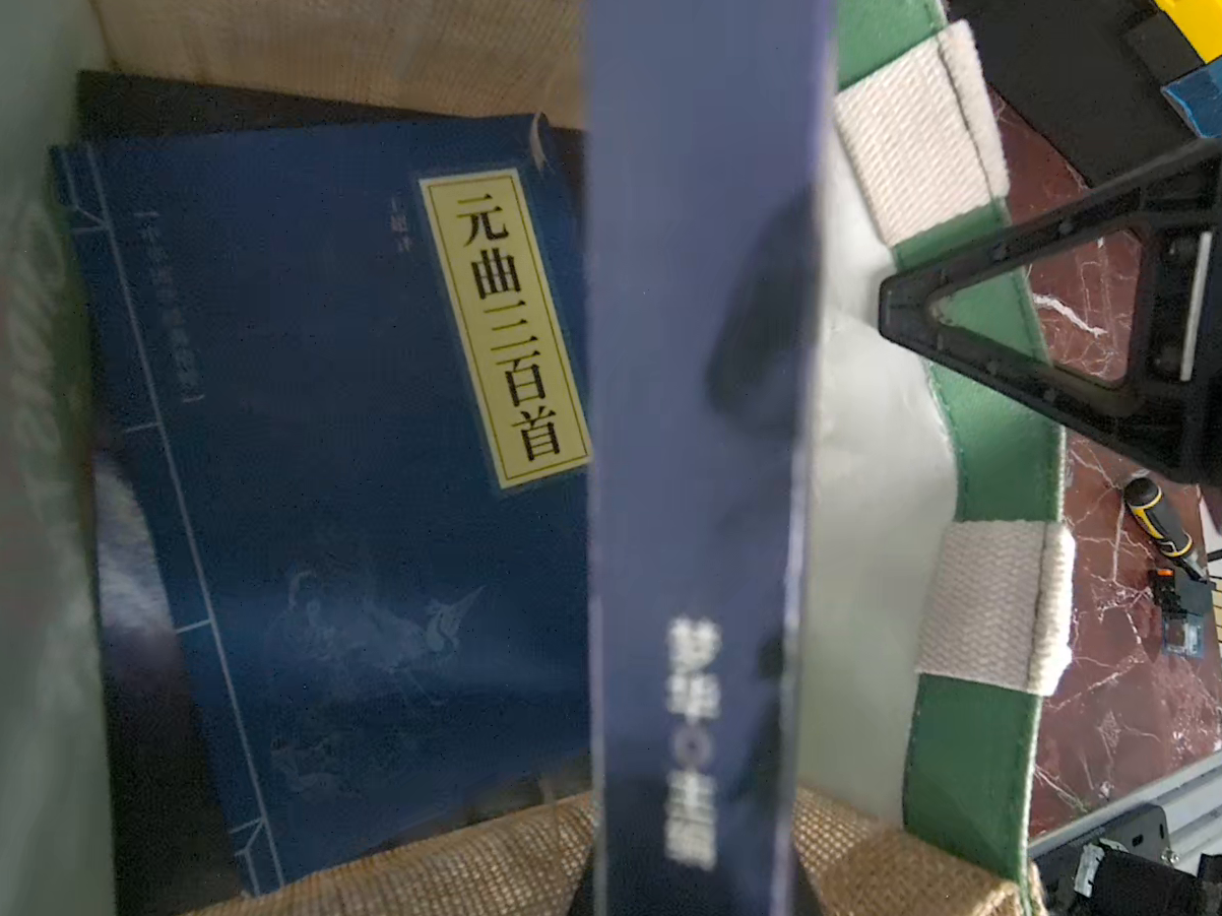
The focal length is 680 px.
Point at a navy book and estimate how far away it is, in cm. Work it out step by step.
Pixel: (337, 279)
Endpoints: (301, 129), (442, 813)
Size in the image = sqrt((442 - 301)^2 + (813 - 129)^2) = 698 px
Actual size ≈ 18.1 cm
Distance = focal length * actual size / size in the image = 680 * 18.1 / 698 = 17.6 cm
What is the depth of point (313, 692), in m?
0.178
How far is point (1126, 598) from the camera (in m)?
0.583
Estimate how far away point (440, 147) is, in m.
0.203
